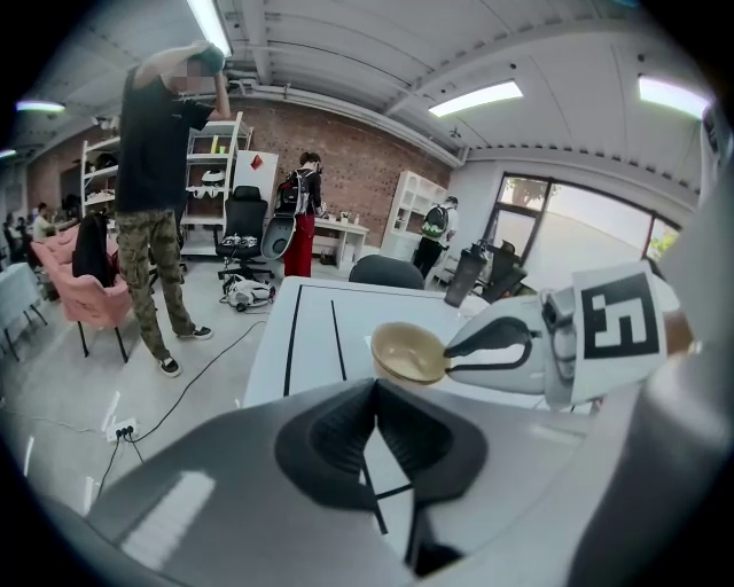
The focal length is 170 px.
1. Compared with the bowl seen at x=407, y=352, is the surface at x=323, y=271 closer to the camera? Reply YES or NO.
NO
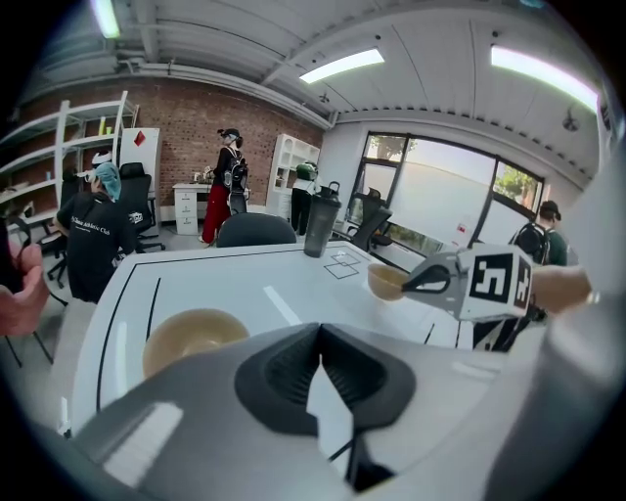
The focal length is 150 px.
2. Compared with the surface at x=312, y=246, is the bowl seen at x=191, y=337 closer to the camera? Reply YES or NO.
YES
